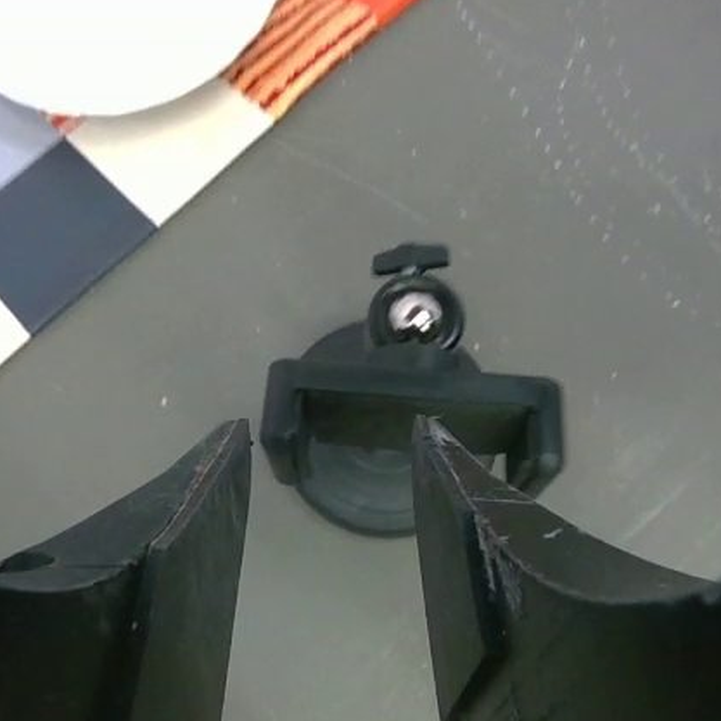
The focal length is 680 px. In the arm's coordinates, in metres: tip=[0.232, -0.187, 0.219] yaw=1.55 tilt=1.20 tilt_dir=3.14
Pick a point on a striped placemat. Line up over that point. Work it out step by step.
Striped placemat: at (31, 201)
Where the gripper would land: (349, 517)
Error right in the picture ≈ -0.184 m
Error up in the picture ≈ 0.179 m
Picture right, in the arm's axes = (cos(yaw), sin(yaw)) = (cos(1.55), sin(1.55)) = (0.021, 1.000)
Picture up, in the arm's axes = (-sin(yaw), cos(yaw)) = (-1.000, 0.021)
Move = error right × picture right + error up × picture up = -0.184 × (0.021, 1.000) + 0.179 × (-1.000, 0.021) = (-0.183, -0.180) m
Goal = tip + move = (0.232, -0.187) + (-0.183, -0.180) = (0.049, -0.367) m
Length of the move = √((-0.183)² + (-0.180)²) = 0.257 m
Lined up before moving (within 0.02 m)? 0.257 ≥ 0.02, so no
